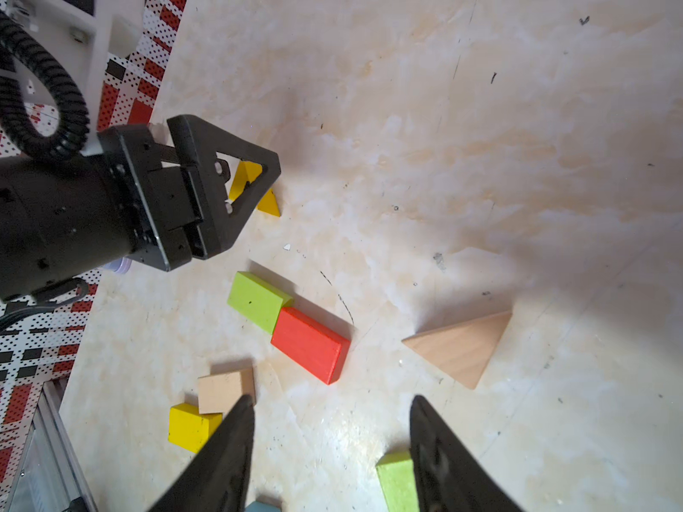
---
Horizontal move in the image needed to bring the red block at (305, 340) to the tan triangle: right.
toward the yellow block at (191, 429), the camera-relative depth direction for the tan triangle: farther
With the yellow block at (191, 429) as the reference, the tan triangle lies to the right in the picture.
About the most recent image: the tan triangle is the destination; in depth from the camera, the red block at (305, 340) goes closer
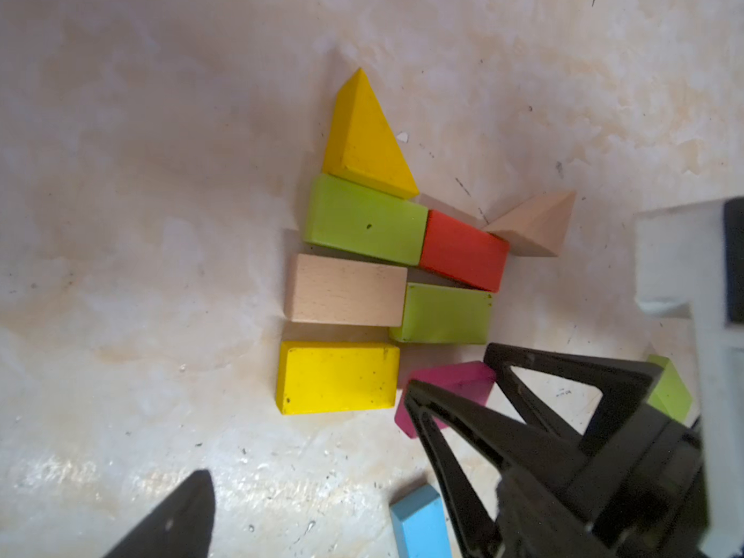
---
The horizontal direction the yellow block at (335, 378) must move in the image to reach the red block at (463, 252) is right.
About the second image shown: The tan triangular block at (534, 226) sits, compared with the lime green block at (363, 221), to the right in the photo.
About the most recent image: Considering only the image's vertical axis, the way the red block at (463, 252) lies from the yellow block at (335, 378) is up.
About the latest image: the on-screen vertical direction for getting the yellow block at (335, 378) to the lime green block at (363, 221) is up
